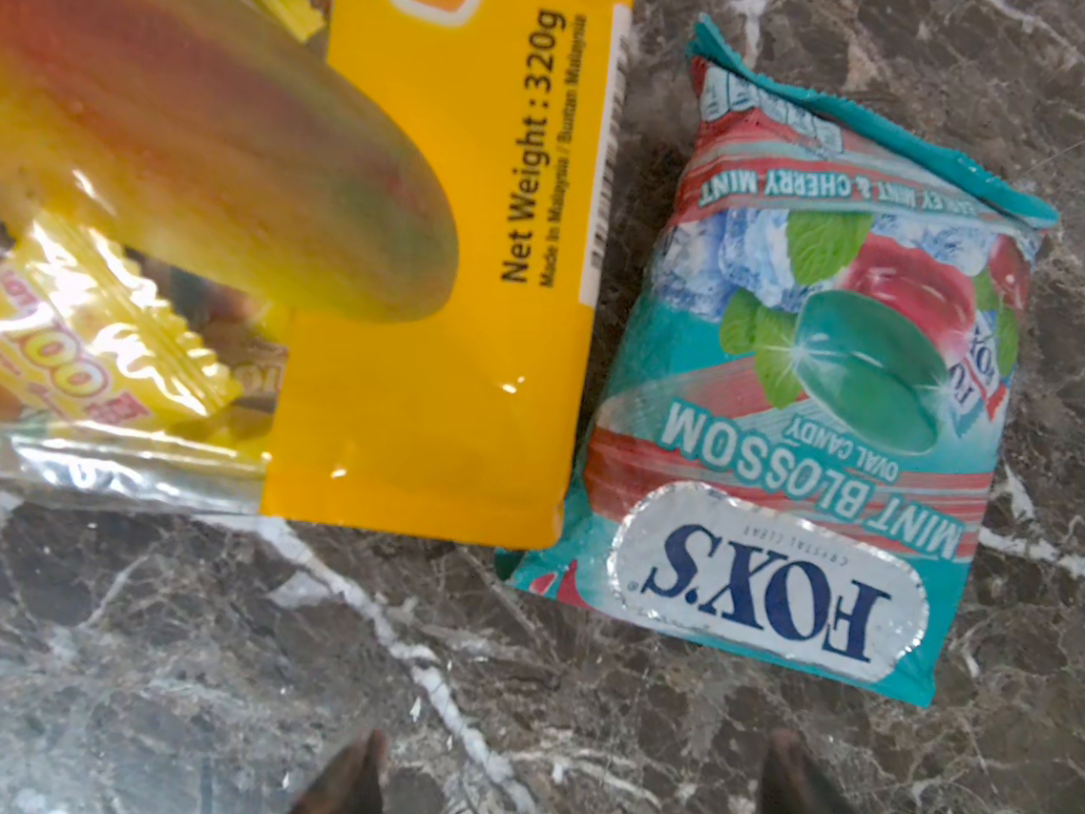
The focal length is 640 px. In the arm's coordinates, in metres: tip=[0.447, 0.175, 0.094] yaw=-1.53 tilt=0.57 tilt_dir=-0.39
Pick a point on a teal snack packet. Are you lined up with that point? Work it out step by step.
Teal snack packet: pixel (795, 436)
Going straight down, the gripper lands at: (484, 625)
Error right in the picture ≈ 0.069 m
Error up in the picture ≈ 0.047 m
Picture right, in the arm's axes = (cos(yaw), sin(yaw)) = (cos(-1.53), sin(-1.53)) = (0.041, -0.999)
Picture up, in the arm's axes = (-sin(yaw), cos(yaw)) = (0.999, 0.041)
Move = error right × picture right + error up × picture up = 0.069 × (0.041, -0.999) + 0.047 × (0.999, 0.041) = (0.050, -0.067) m
New position = tip + move = (0.447, 0.175) + (0.050, -0.067) = (0.497, 0.108) m
Length of the move = √(0.050² + (-0.067)²) = 0.084 m
Lined up (within 0.02 m)? 0.084 ≥ 0.02, so no
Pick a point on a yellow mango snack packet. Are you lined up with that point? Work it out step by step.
Yellow mango snack packet: pixel (146, 214)
Going straight down, the gripper lands at: (484, 625)
Error right in the picture ≈ -0.058 m
Error up in the picture ≈ 0.076 m
Picture right, in the arm's axes = (cos(yaw), sin(yaw)) = (cos(-1.53), sin(-1.53)) = (0.041, -0.999)
Picture up, in the arm's axes = (-sin(yaw), cos(yaw)) = (0.999, 0.041)
Move = error right × picture right + error up × picture up = -0.058 × (0.041, -0.999) + 0.076 × (0.999, 0.041) = (0.074, 0.061) m
New position = tip + move = (0.447, 0.175) + (0.074, 0.061) = (0.521, 0.236) m
Length of the move = √(0.074² + 0.061²) = 0.096 m
Lined up (within 0.02 m)? 0.096 ≥ 0.02, so no
